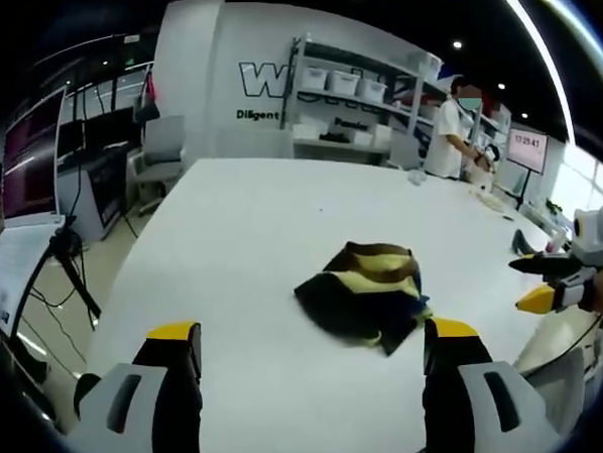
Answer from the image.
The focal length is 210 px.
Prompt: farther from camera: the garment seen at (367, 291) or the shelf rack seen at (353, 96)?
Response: shelf rack

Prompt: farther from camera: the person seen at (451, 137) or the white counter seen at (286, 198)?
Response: person

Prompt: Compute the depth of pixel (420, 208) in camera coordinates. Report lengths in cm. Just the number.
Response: 74.0

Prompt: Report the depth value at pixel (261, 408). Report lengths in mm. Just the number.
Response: 175

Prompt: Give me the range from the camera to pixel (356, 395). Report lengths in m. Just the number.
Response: 0.195

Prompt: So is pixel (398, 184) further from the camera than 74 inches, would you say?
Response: No.

